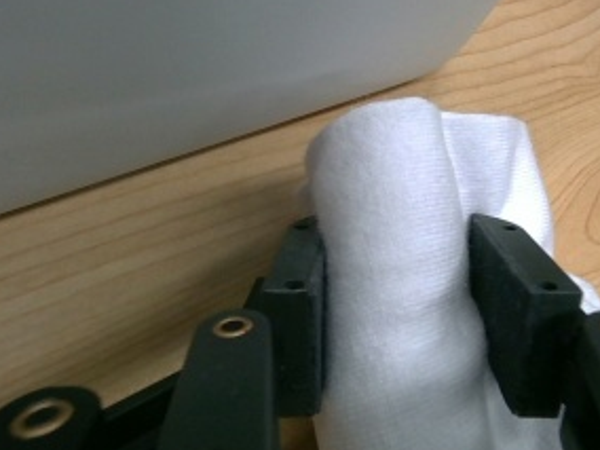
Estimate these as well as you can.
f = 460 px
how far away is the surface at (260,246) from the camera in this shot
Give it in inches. 6.2 inches
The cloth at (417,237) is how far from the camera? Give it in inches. 3.3 inches
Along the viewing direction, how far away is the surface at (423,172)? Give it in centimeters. 8.8 centimeters
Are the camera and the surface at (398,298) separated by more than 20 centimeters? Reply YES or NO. NO
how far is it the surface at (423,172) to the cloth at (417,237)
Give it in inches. 0.5 inches
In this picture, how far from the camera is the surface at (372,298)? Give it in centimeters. 8.4 centimeters
